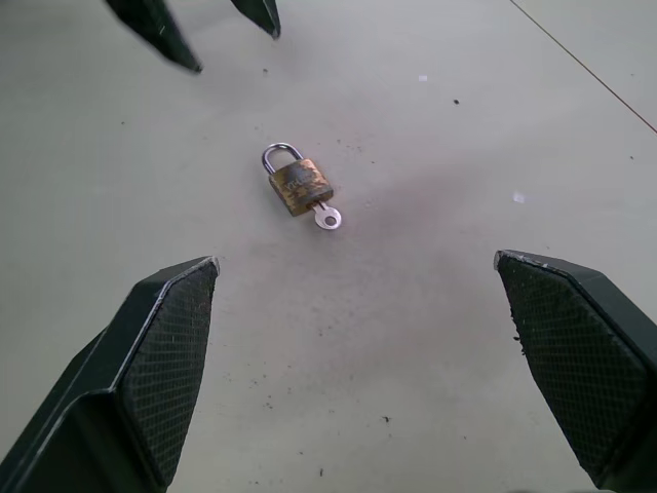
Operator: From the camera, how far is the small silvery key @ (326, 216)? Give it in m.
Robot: 0.19 m.
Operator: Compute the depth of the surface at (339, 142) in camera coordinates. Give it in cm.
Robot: 22 cm.
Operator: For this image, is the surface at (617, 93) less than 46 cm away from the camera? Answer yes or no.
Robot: Yes.
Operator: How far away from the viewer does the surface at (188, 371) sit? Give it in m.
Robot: 0.08 m.
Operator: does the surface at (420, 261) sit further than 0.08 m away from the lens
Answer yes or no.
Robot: Yes.
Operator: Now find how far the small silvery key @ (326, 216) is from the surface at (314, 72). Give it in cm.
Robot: 10 cm.
